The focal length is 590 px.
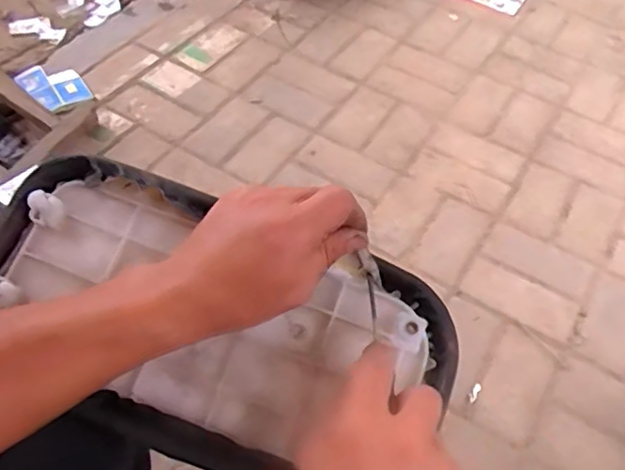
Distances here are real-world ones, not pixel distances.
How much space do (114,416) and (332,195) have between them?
0.186m

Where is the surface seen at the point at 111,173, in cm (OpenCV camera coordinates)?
(-13.2, -4.0, 39.1)

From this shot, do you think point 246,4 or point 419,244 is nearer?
point 419,244

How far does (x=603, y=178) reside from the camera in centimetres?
118.1

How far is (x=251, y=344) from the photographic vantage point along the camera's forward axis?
378mm

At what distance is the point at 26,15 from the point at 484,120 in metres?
1.089

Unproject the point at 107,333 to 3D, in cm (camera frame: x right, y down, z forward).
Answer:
(-11.1, 5.3, 31.7)

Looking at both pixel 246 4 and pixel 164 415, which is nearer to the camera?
pixel 164 415

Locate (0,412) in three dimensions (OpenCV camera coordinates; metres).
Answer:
(-0.159, 0.090, 0.299)

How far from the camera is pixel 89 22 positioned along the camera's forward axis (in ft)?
4.627

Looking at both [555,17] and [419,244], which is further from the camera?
[555,17]

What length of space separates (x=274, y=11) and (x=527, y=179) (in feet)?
2.454

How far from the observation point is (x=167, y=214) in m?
0.397

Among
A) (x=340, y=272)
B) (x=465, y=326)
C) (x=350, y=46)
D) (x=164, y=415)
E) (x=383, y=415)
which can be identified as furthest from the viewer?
(x=350, y=46)

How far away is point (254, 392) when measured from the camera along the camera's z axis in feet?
1.210

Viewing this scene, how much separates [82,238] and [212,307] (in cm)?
12.4

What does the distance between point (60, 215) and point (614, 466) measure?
32.32 inches

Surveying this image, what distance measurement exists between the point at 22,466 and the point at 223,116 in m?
0.961

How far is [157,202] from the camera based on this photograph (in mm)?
398

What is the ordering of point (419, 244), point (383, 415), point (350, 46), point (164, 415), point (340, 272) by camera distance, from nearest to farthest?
point (383, 415), point (164, 415), point (340, 272), point (419, 244), point (350, 46)

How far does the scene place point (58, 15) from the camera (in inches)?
55.79

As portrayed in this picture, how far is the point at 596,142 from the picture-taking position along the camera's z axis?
125.1cm

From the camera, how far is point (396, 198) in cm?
110.5
